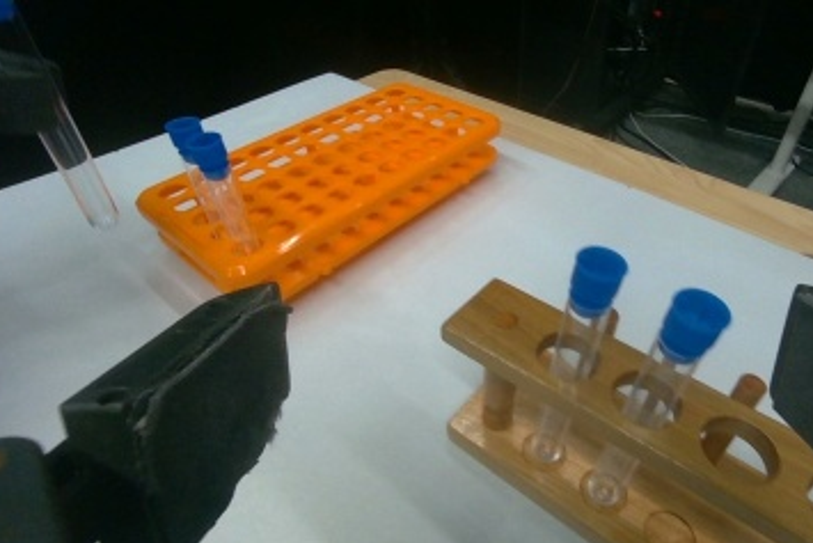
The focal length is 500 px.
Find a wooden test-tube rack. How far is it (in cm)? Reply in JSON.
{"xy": [750, 502], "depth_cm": 13.9}
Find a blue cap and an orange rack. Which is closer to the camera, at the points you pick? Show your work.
Blue cap: pixel (601, 264), depth ≈ 15.7 cm
Orange rack: pixel (337, 177), depth ≈ 33.8 cm
Comparison: 15.7 < 33.8
Closer to the camera: blue cap
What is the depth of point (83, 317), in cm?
30.8
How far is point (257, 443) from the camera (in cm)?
7.6
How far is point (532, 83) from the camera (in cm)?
157.6
